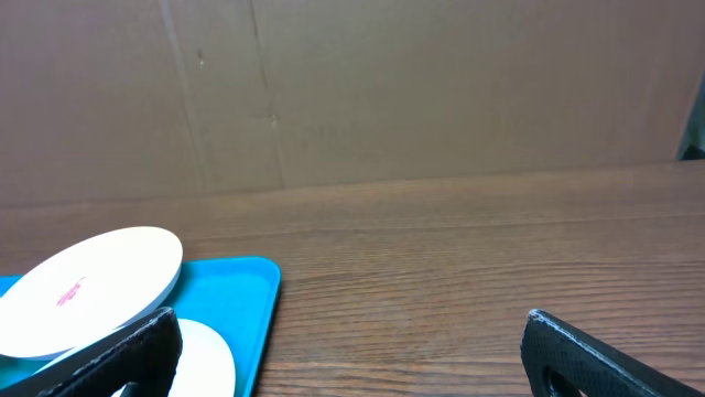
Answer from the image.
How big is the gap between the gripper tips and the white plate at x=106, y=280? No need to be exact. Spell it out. Forty-three centimetres.
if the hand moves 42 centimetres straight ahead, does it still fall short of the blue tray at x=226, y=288 No.
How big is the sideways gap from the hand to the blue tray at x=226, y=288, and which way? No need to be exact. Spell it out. Left fourteen centimetres.
